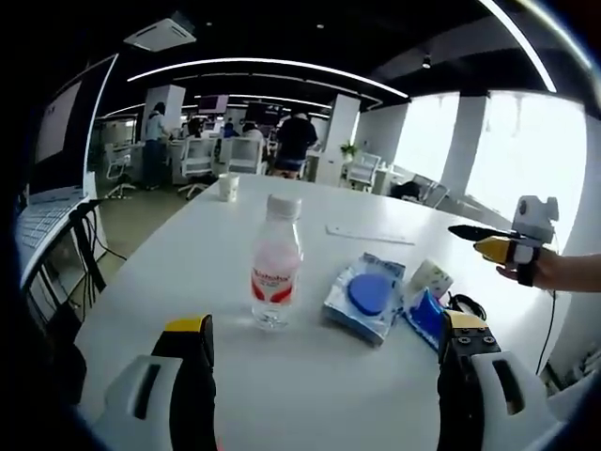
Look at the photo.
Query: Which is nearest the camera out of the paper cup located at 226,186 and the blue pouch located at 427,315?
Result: the blue pouch
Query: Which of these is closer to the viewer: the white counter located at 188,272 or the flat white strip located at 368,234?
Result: the white counter
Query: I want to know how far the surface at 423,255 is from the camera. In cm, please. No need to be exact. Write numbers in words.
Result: fifty-four centimetres
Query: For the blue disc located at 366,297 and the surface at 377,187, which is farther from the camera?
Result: the surface at 377,187
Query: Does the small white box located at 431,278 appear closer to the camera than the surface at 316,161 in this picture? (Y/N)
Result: Y
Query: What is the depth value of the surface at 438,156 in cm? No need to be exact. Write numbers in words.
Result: two hundred ninety-six centimetres
